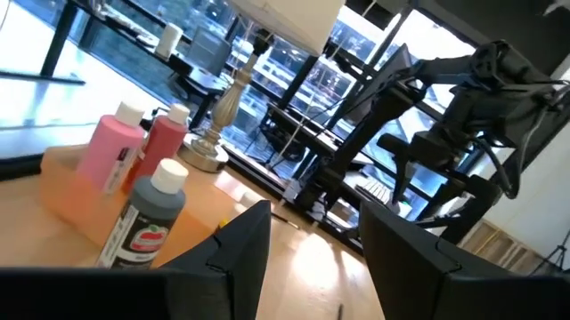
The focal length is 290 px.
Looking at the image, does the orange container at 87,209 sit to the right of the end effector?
No
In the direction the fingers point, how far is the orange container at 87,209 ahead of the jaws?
About 20.2cm, forward only.
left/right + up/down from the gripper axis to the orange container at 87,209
You'd move 24.8cm to the left and 11.2cm down.
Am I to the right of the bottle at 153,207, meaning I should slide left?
Yes
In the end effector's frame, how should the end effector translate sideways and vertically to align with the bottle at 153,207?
You'd move 13.0cm to the left and 7.0cm down.
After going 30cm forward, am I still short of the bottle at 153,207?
No
